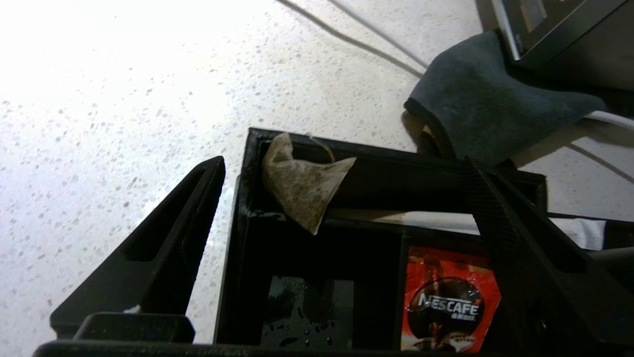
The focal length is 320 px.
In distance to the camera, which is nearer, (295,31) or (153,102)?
(153,102)

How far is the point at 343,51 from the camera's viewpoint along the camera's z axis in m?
0.29

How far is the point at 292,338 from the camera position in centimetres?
19.1

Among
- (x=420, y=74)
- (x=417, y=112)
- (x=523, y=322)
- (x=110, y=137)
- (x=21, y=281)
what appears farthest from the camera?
(x=420, y=74)

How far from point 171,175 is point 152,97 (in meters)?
0.07

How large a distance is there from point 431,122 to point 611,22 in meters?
0.14

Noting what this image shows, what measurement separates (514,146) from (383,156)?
0.528ft

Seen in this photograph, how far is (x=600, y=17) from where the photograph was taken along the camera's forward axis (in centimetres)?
22.5

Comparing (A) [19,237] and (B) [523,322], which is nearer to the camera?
(B) [523,322]

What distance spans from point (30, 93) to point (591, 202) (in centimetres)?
46.5

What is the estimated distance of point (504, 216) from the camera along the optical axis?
90 millimetres

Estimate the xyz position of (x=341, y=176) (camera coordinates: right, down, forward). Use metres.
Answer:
(0.011, -0.002, 0.146)

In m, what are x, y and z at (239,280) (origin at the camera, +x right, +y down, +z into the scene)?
(-0.034, 0.044, 0.139)

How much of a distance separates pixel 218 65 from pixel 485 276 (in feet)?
0.80

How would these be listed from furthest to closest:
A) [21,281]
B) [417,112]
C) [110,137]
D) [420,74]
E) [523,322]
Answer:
[420,74], [417,112], [110,137], [21,281], [523,322]

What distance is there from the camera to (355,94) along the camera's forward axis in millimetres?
279

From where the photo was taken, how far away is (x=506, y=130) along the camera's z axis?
252 mm

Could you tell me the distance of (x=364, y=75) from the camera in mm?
287

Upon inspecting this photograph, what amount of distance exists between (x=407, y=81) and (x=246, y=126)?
0.15 m

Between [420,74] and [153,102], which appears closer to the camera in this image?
[153,102]

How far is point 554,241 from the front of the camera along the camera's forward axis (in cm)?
8.2

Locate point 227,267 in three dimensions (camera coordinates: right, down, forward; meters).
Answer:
(-0.039, 0.038, 0.138)

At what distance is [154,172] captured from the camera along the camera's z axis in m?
0.22
